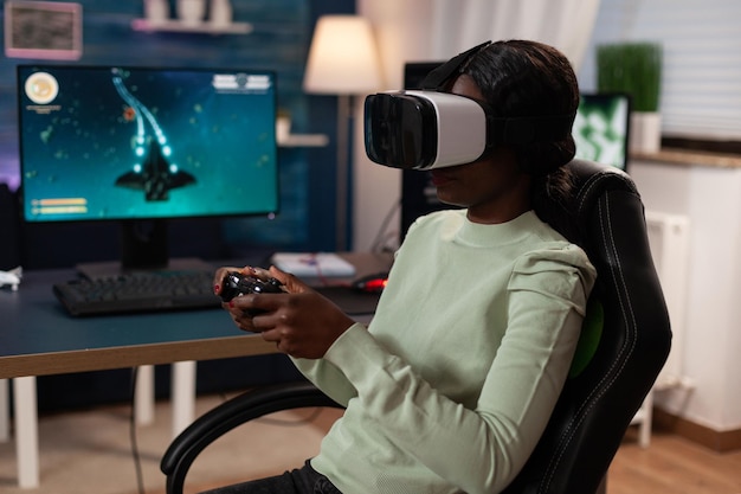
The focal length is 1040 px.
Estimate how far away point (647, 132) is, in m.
3.402
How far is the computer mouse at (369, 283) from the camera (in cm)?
215.2
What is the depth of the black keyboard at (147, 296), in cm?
200.8
